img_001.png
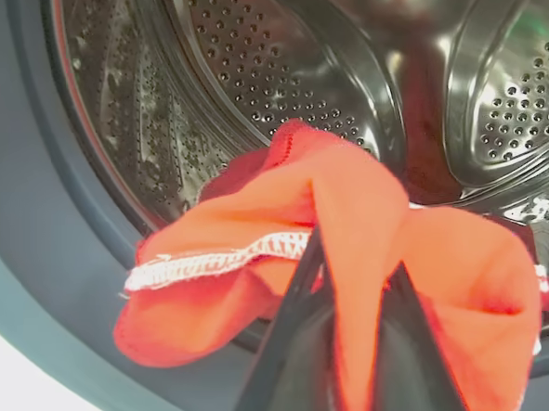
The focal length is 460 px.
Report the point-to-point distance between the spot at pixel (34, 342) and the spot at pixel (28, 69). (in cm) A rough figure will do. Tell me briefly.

About 12 centimetres.

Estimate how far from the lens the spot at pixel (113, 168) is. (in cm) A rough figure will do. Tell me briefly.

Approximately 27 centimetres.

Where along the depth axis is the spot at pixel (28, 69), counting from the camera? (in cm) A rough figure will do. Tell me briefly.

It's 21 centimetres away.

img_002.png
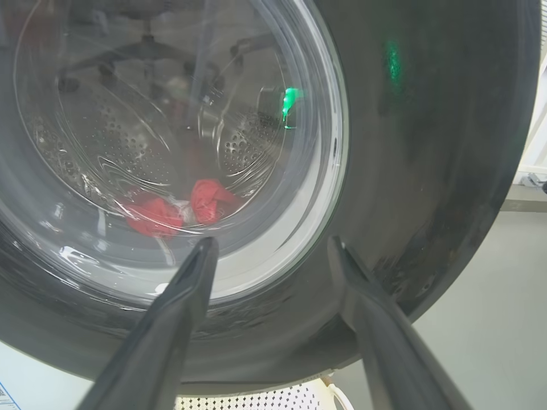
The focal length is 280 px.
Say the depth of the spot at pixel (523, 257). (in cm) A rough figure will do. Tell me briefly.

The depth is 110 centimetres.

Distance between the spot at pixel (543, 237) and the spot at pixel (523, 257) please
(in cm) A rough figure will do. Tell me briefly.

Best guess: 33 centimetres.

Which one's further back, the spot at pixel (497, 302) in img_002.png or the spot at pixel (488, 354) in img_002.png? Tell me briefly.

The spot at pixel (497, 302) in img_002.png, it's more distant.

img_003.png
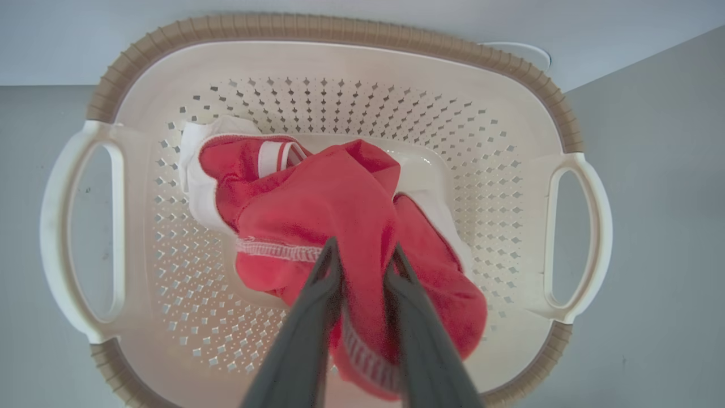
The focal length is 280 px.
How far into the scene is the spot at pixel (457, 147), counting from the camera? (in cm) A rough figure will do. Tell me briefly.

It's roughly 21 centimetres from the lens.

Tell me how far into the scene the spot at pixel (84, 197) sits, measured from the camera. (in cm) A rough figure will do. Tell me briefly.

Somewhere near 19 centimetres.

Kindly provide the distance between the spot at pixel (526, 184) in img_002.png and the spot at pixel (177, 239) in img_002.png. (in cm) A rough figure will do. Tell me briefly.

Around 213 centimetres.

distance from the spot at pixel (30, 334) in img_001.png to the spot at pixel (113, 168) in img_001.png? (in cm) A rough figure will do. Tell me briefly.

The distance is about 10 centimetres.

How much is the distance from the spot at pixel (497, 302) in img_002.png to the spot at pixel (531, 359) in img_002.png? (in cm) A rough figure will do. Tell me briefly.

roughly 21 centimetres

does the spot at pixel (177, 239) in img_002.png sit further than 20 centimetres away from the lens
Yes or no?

Yes

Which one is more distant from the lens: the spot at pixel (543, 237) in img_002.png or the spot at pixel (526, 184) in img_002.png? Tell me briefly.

That would be the spot at pixel (526, 184) in img_002.png.

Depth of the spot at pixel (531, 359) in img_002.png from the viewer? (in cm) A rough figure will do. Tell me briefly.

I'd say 65 centimetres.

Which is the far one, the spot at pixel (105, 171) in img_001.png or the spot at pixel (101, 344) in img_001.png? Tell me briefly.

The spot at pixel (105, 171) in img_001.png is deeper.

